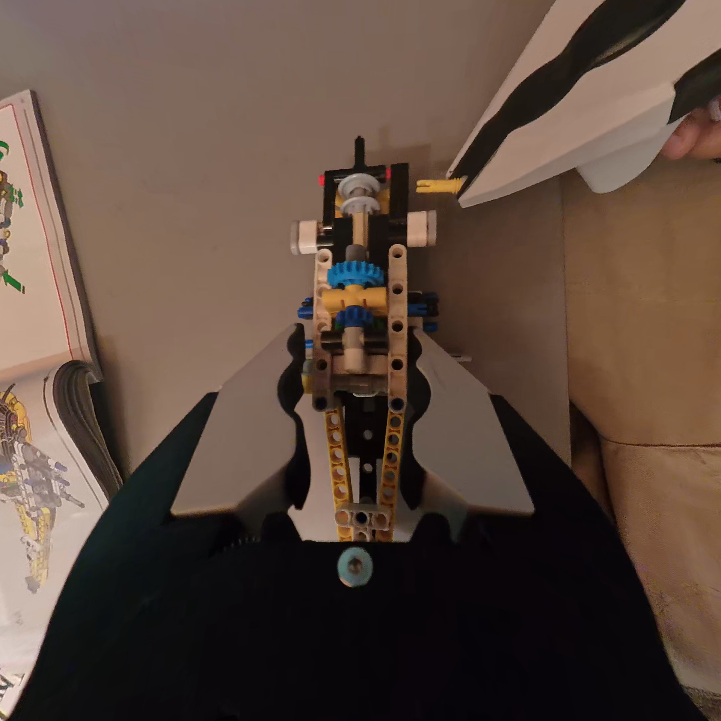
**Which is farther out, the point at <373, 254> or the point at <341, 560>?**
the point at <373, 254>

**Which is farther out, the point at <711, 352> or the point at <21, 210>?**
the point at <21, 210>

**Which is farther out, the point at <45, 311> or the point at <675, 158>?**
the point at <45, 311>

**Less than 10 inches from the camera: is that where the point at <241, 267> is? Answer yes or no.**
yes

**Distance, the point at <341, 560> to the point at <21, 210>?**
12 inches

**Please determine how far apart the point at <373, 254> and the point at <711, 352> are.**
8 inches

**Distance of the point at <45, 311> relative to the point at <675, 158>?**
14 inches

